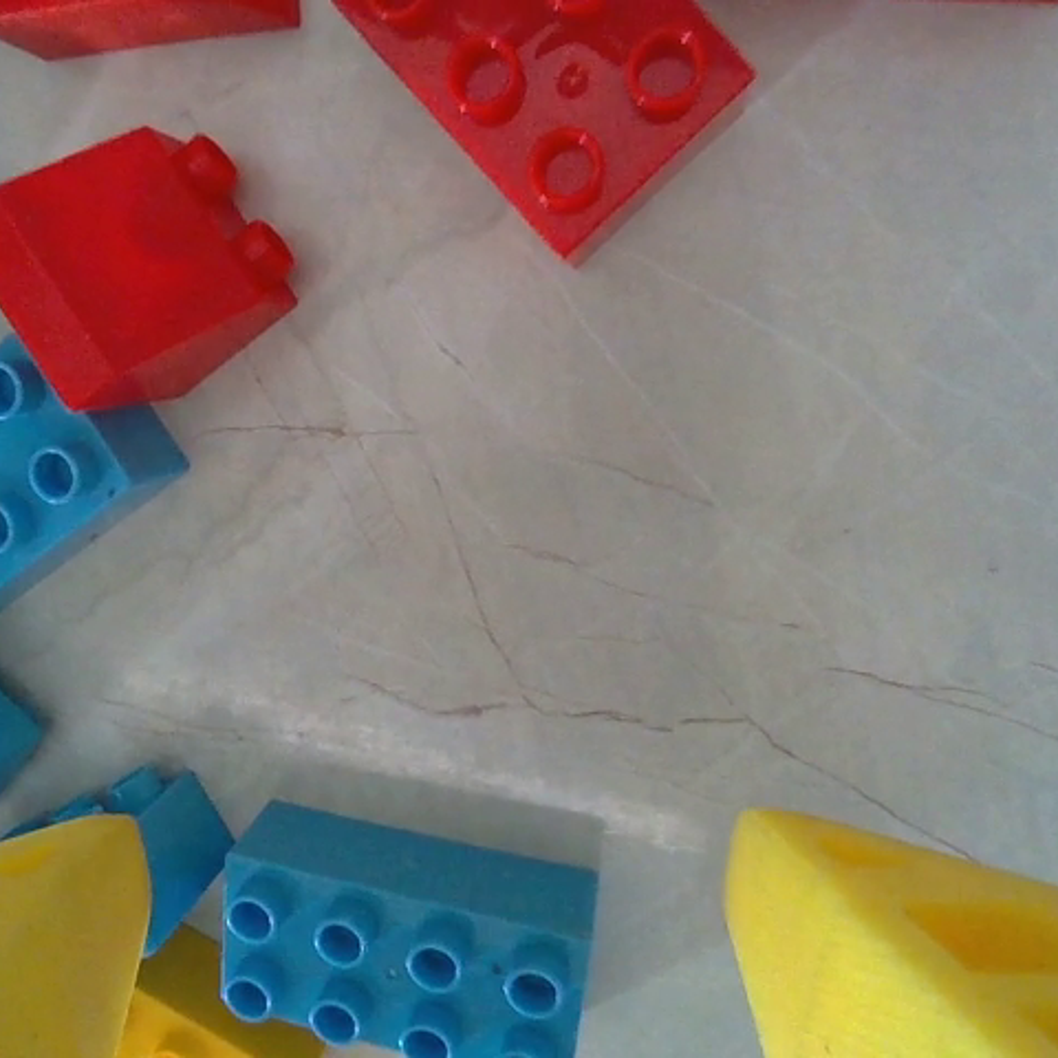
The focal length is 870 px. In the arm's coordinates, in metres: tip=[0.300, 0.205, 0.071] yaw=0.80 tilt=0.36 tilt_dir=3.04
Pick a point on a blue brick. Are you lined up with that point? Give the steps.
Blue brick: at (408, 922)
Spot straight below the gripper: (510, 676)
Error right in the picture ≈ -0.014 m
Error up in the picture ≈ -0.037 m
Picture right, in the arm's axes = (cos(yaw), sin(yaw)) = (cos(0.80), sin(0.80)) = (0.697, 0.717)
Picture up, in the arm's axes = (-sin(yaw), cos(yaw)) = (-0.717, 0.697)
Move = error right · picture right + error up · picture up = -0.014 · (0.697, 0.717) + (-0.037) · (-0.717, 0.697) = (0.017, -0.036) m
Goal = tip + move = (0.300, 0.205) + (0.017, -0.036) = (0.317, 0.169) m
Distance to move = √(0.017² + (-0.036)²) = 0.040 m
Lined up (within 0.02 m)? 0.040 ≥ 0.02, so no
